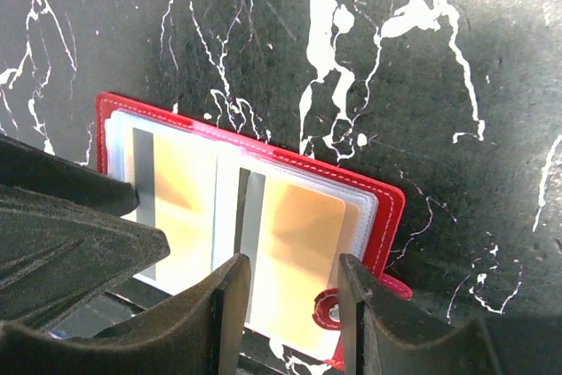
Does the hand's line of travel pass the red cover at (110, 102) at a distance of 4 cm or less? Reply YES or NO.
NO
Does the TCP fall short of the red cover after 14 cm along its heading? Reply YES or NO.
NO
